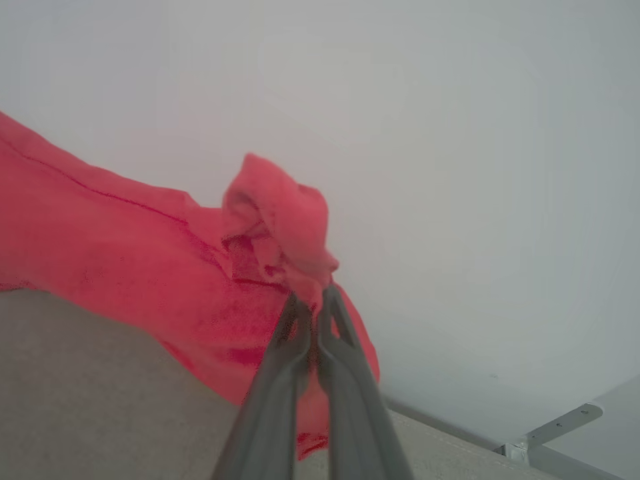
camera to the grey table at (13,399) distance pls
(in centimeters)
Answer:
23.3cm.
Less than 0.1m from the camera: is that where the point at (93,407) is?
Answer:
No.
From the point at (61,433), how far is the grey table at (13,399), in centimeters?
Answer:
5.1cm.
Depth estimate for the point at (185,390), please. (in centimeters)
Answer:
26.9cm.
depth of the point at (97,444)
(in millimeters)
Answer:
227mm.
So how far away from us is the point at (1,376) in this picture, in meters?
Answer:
0.243m.
